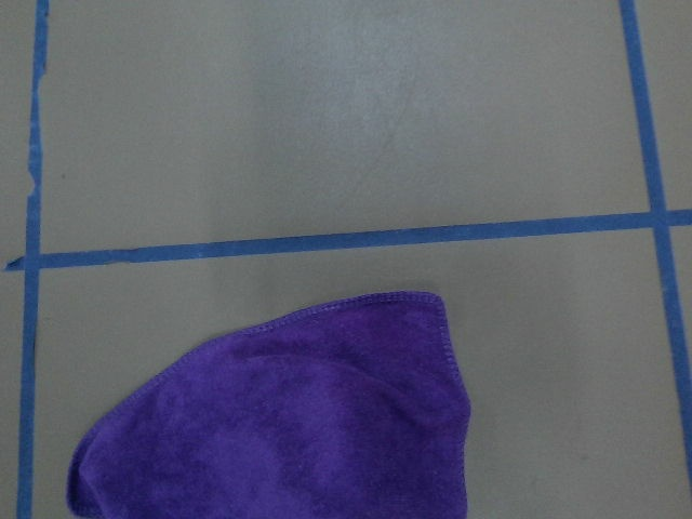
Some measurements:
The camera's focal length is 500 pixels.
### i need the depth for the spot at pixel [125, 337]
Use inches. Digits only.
12.5

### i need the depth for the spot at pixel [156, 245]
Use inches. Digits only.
12.7

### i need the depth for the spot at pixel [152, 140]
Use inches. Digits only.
13.1

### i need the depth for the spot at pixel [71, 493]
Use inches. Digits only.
11.8

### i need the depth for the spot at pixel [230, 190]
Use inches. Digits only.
12.8

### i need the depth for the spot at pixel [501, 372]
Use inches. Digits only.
11.9

